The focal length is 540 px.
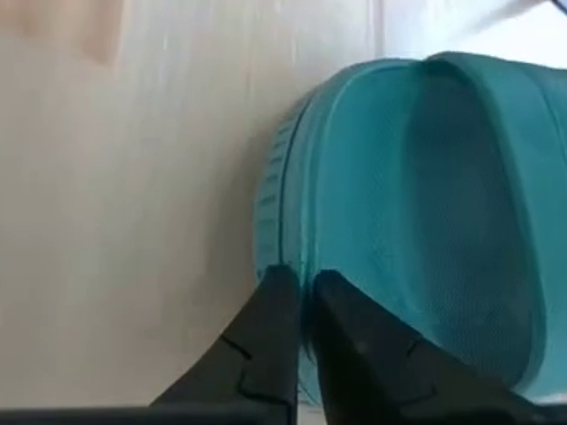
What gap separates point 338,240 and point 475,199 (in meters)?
0.039

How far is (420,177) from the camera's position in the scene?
14.8cm

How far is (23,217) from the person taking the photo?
0.380 feet

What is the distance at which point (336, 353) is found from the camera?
3.18 inches

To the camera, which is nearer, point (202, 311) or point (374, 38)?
point (202, 311)

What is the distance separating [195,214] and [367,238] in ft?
0.148

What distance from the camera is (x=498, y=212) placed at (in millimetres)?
137

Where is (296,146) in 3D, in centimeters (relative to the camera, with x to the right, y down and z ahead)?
(0.3, -1.6, 12.8)

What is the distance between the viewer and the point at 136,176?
13.4 cm

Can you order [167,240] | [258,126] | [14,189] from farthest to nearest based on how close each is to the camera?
[258,126] → [167,240] → [14,189]

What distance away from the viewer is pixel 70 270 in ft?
0.394

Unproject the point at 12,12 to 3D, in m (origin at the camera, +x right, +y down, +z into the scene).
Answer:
(-0.064, -0.047, 0.123)

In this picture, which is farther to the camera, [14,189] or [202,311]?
[202,311]

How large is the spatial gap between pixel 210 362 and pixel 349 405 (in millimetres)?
21

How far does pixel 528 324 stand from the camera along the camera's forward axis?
0.129m

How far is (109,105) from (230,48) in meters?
0.044

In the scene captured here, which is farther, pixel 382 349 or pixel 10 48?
pixel 10 48

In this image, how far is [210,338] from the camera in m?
0.138

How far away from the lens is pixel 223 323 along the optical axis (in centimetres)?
14.1

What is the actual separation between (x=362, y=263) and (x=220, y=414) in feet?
0.335

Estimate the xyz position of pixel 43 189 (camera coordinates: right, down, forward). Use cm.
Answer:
(-5.4, -0.5, 12.0)

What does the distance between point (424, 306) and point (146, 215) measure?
0.075 m

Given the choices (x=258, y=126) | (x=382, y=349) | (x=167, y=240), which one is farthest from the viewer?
(x=258, y=126)
